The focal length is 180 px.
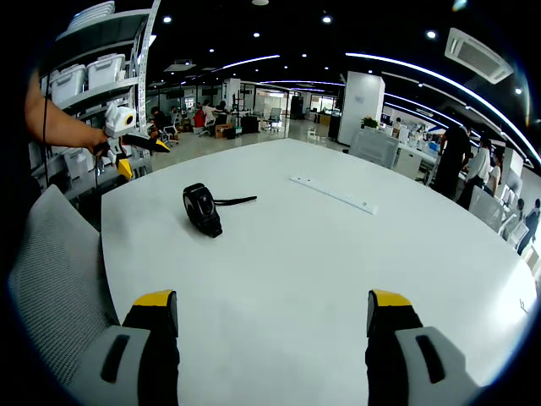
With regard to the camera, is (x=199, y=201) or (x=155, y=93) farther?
(x=155, y=93)

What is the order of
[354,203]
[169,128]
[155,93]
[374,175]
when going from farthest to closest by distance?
[155,93]
[169,128]
[374,175]
[354,203]

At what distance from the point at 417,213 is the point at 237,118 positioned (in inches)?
198.66

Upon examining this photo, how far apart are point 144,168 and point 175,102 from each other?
5917 millimetres

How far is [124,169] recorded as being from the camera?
25.9cm

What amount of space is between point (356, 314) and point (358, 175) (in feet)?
1.990

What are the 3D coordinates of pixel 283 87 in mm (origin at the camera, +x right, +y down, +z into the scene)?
(369, -4360, 5324)

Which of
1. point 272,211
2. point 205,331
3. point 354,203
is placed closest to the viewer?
point 205,331

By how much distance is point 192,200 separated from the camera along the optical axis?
1.020 ft

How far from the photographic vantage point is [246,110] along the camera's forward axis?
4984 mm

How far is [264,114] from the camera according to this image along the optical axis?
17.809 ft

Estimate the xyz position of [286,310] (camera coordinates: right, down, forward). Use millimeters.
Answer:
(19, 140, 219)

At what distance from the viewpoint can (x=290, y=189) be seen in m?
0.516

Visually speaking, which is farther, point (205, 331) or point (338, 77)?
point (338, 77)

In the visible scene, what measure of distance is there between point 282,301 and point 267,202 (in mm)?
265

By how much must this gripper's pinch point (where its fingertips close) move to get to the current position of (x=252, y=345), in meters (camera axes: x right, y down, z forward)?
(-0.030, 0.106, 0.047)

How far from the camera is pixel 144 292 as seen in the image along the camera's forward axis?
208 millimetres

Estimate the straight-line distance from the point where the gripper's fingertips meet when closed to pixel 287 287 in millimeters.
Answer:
140

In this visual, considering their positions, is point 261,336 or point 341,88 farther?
point 341,88

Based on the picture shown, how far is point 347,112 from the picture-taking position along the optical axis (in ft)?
14.458

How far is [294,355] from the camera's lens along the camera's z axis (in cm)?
16.3

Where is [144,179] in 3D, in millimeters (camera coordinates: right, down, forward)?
(-488, -112, 541)

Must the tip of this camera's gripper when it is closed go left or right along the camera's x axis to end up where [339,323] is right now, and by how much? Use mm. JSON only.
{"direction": "right", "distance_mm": 88}

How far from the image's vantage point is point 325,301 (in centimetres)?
23.1

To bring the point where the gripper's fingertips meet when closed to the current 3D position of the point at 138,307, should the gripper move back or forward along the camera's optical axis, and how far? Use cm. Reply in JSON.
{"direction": "back", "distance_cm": 5.4}

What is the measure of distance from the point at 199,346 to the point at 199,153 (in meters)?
3.606

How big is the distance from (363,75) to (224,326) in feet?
19.433
